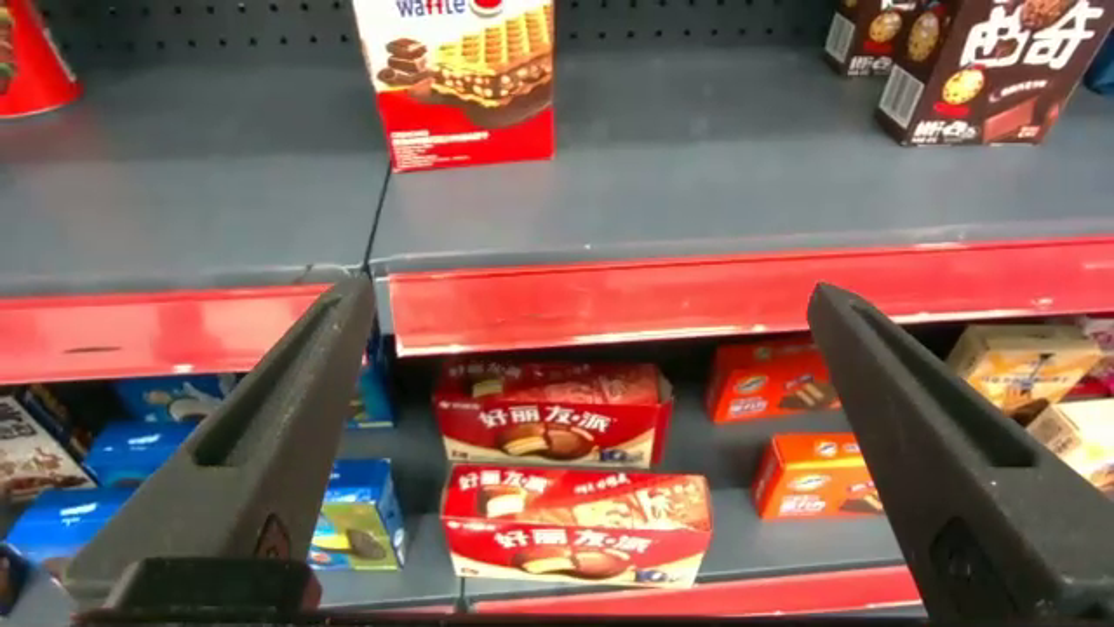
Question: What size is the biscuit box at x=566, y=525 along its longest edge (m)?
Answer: 0.219 metres

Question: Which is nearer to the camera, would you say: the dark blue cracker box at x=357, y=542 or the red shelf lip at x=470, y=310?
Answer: the red shelf lip

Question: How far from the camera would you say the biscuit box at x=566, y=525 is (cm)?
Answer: 46.6 centimetres

